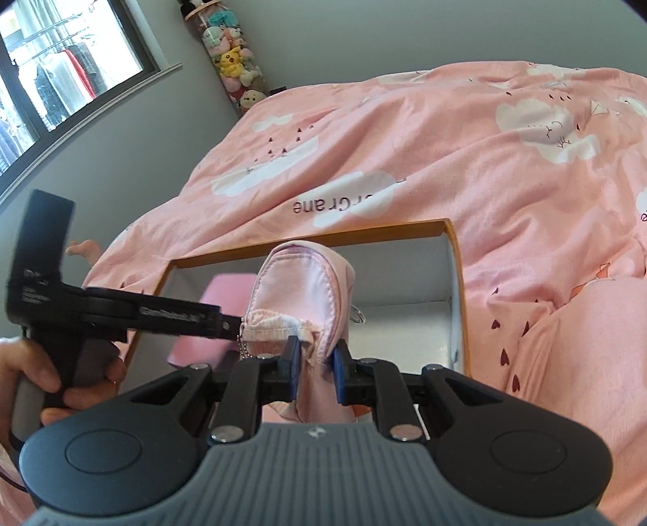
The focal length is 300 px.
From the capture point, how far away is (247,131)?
804mm

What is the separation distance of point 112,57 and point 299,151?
1907mm

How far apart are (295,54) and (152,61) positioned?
90.9 cm

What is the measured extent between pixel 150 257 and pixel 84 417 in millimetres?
519

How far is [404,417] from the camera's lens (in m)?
0.061

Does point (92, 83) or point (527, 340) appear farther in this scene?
point (92, 83)

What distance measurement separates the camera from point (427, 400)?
3.07 inches

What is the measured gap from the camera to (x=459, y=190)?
0.338 m

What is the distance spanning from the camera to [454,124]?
0.383 meters

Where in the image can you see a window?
(51, 68)

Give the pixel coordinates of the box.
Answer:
(454, 284)

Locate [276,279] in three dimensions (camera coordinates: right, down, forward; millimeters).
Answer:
(-24, 8, 153)

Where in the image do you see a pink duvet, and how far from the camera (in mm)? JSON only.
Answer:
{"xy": [444, 142], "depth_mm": 385}

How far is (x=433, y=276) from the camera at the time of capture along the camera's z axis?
0.269 m

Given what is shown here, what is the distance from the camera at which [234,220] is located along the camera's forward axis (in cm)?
45.2

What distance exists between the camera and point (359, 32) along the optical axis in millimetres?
1413

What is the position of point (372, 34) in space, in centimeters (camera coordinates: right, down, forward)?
(29.1, -133.8, 140.1)

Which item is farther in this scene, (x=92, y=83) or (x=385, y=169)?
(x=92, y=83)

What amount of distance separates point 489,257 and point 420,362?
0.145m

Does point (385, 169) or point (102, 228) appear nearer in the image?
point (385, 169)

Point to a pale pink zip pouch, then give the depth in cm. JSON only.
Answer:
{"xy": [307, 292], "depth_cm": 14.5}
